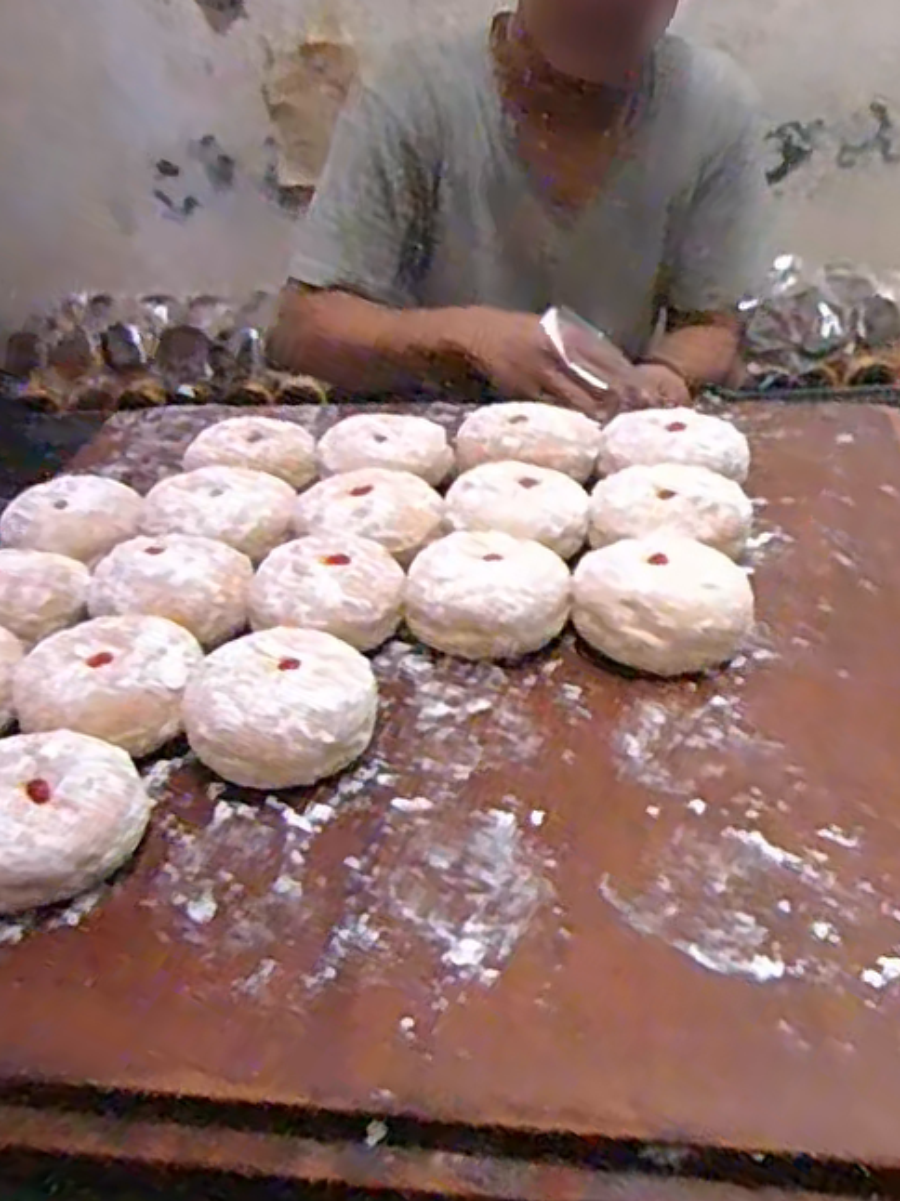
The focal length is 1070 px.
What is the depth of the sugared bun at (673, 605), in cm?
53.3
